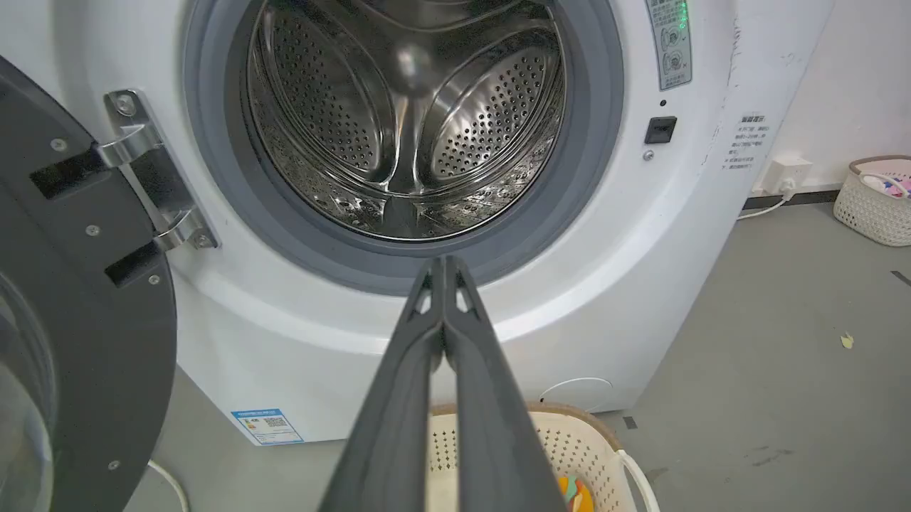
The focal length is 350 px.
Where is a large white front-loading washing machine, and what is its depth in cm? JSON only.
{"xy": [583, 171], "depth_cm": 31.5}
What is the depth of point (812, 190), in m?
1.05
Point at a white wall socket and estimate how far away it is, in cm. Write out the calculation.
Position in the image: (788, 166)
Edges: (775, 194), (796, 156)
Size in pixels = √((796 - 775)² + (194 - 156)²) = 43 px
True size ≈ 11.4 cm
Depth = focal length × true size / size in pixels = 350 × 11.4 / 43 = 92.8 cm
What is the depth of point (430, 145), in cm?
39.3
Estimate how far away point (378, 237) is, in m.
0.44
